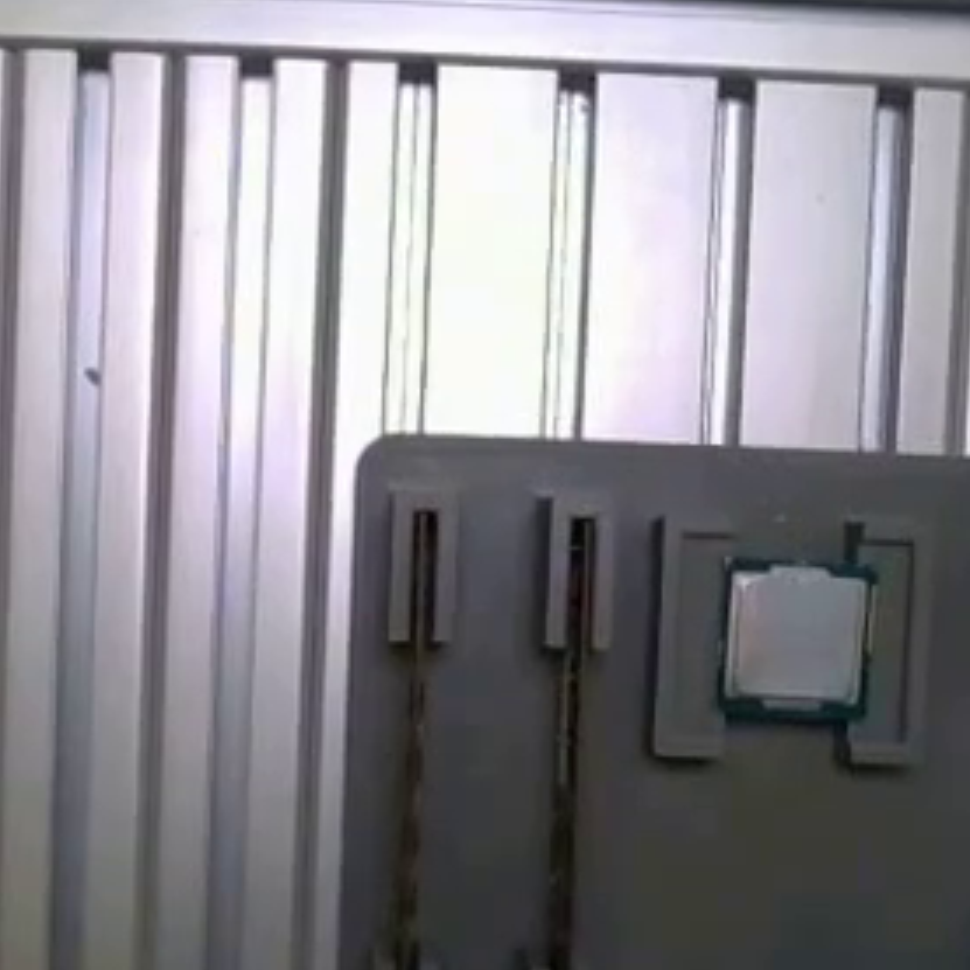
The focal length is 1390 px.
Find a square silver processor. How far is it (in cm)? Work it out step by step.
Location: (789, 614)
Edges: (792, 711), (800, 564)
Span in the image = sqrt((800 - 792)^2 + (711 - 564)^2) = 147 px
True span: about 3.5 cm
Depth = focal length * true span / span in the image = 1390 * 3.5 / 147 = 33.1 cm
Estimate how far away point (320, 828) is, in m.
0.35
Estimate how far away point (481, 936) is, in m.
0.34
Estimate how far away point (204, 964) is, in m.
0.35
